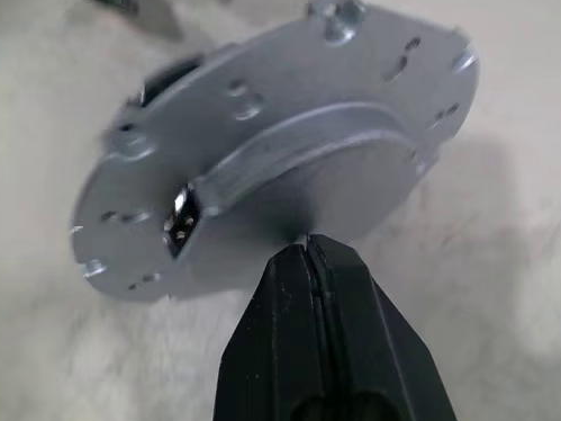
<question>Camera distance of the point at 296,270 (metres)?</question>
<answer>0.077 metres.</answer>
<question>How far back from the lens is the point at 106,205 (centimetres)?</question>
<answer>Its depth is about 8.2 centimetres.</answer>
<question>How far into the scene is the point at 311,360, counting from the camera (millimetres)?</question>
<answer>The depth is 60 millimetres.</answer>
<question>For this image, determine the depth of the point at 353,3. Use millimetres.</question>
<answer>Approximately 72 millimetres.</answer>
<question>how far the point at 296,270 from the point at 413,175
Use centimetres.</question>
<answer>Best guess: 4.8 centimetres.</answer>
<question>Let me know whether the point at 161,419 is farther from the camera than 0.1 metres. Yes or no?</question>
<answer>yes</answer>
